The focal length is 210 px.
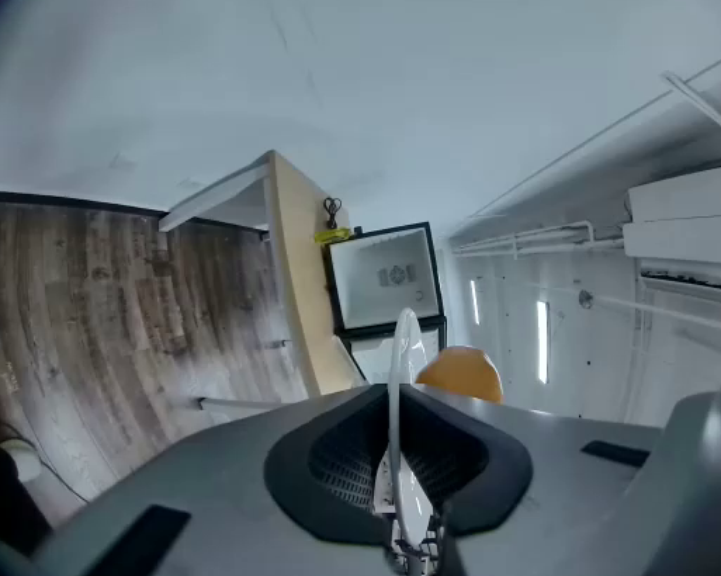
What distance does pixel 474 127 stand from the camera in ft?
1.844

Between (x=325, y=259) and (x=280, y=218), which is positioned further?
(x=325, y=259)

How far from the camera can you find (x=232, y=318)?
3.982ft

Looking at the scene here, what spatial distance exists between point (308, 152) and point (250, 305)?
1.097m

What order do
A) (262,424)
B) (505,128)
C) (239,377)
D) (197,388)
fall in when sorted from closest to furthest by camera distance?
1. (262,424)
2. (505,128)
3. (197,388)
4. (239,377)

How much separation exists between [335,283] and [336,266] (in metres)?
0.074

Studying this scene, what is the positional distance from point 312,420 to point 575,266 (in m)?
3.317

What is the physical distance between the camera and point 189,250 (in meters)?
0.960

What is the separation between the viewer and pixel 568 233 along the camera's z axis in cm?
132.0

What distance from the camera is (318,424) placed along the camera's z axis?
0.230 ft

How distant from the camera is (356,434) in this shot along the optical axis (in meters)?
0.080

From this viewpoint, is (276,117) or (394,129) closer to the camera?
(276,117)

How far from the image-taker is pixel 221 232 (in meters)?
1.197

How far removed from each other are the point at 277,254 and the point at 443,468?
0.649 m

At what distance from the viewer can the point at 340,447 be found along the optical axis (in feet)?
0.235

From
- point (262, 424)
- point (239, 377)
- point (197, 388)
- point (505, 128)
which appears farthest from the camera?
point (239, 377)

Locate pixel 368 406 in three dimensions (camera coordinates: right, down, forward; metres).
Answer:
(0.003, 0.053, 0.088)

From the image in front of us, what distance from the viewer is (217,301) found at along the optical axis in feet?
3.674

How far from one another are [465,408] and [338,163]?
90.2 centimetres

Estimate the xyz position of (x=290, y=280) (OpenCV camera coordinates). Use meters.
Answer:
(-0.210, -0.022, 0.625)

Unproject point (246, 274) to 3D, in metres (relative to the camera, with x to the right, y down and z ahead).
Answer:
(-0.792, -0.089, 1.402)

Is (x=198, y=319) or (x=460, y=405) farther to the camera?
(x=198, y=319)

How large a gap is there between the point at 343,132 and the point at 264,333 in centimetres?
137.3
